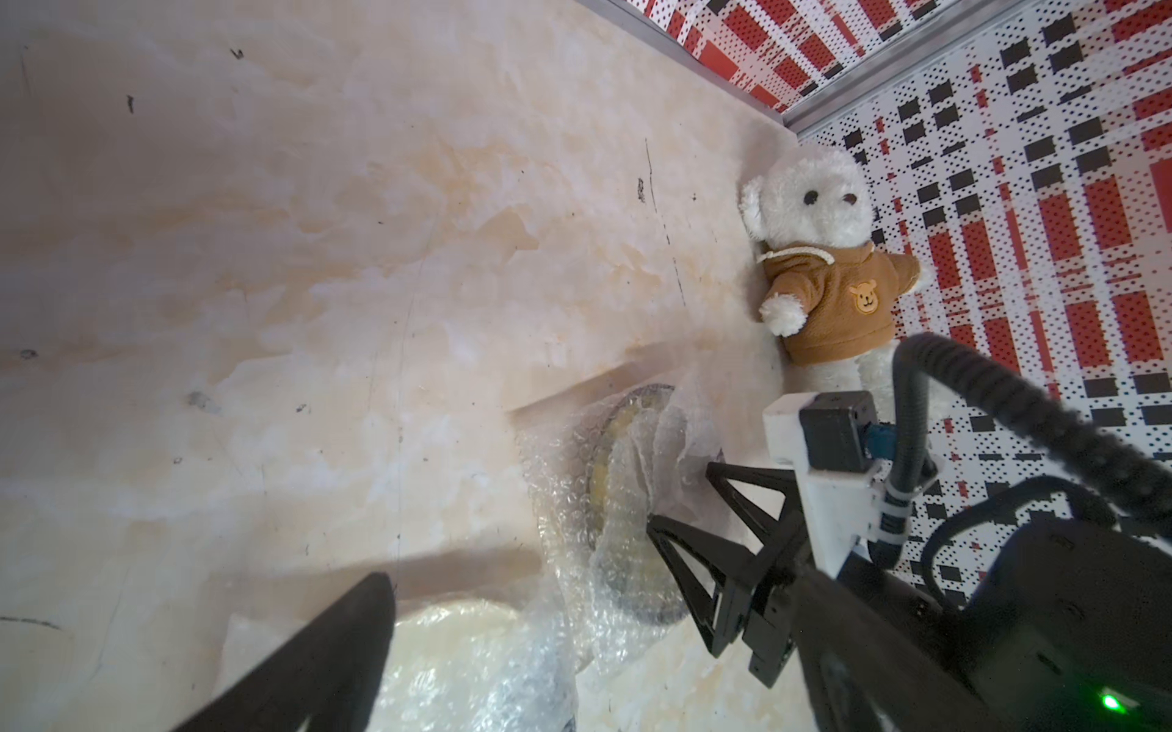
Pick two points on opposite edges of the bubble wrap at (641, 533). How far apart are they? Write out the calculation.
Actual size ≈ 15.9 cm
Opposite edges: (603, 399), (669, 627)
Size in pixels = √((669 − 603)² + (627 − 399)²) = 237 px
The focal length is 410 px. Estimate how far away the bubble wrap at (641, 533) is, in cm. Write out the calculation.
Distance from the camera = focal length × actual size ÷ size in pixels = 410 × 15.9 ÷ 237 = 27.5 cm
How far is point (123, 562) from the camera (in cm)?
14.2
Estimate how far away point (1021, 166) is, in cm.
47.1
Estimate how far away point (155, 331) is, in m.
0.157
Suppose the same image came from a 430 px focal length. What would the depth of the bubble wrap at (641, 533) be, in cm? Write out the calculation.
Distance from the camera = focal length × actual size ÷ size in pixels = 430 × 15.9 ÷ 237 = 28.8 cm
